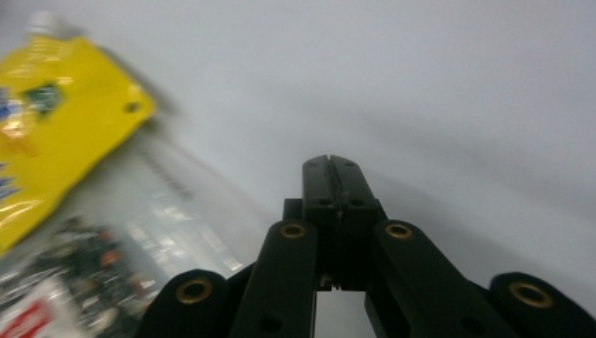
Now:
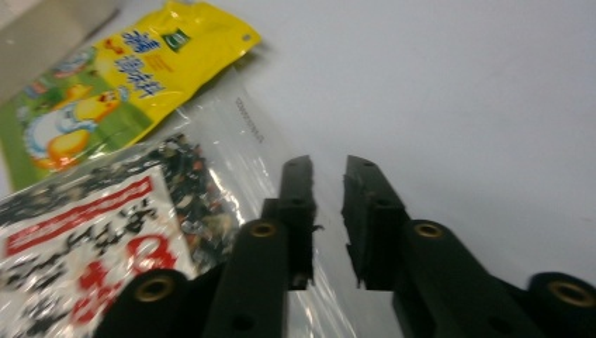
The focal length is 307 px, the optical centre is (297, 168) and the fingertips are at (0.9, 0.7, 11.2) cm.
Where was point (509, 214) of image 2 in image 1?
out of view
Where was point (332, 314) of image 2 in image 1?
out of view
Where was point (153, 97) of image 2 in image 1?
[1, 210]
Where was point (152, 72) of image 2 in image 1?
[5, 159]
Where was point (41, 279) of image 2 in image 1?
out of view
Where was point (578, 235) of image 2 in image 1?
out of view
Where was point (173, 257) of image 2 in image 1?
out of view
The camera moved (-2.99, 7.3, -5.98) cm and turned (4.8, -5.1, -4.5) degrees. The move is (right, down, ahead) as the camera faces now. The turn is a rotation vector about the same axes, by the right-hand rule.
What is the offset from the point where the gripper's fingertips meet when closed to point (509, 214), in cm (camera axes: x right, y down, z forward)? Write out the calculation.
Match in image 1: out of view, so can't triangulate
Depth ≈ 14.9 cm
Right of the camera = (x - centre x) * depth / focal length = (509 - 297) * 14.9 / 307 = 10.3 cm
Down from the camera = (y - centre y) * depth / focal length = (214 - 168) * 14.9 / 307 = 2.2 cm
Offset = (right, down, depth) - fingertips = (10.3, 2.2, 14.9) - (0.9, 0.7, 11.2) = (9.4, 1.5, 3.7) cm
Between the fingers? no
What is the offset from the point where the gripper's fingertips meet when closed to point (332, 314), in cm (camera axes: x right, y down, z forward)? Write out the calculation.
Match in image 1: out of view, so can't triangulate
Depth ≈ 14.1 cm
Right of the camera = (x - centre x) * depth / focal length = (332 - 297) * 14.1 / 307 = 1.6 cm
Down from the camera = (y - centre y) * depth / focal length = (314 - 168) * 14.1 / 307 = 6.7 cm
Offset = (right, down, depth) - fingertips = (1.6, 6.7, 14.1) - (0.9, 0.7, 11.2) = (0.7, 6.0, 2.9) cm
Between the fingers? no
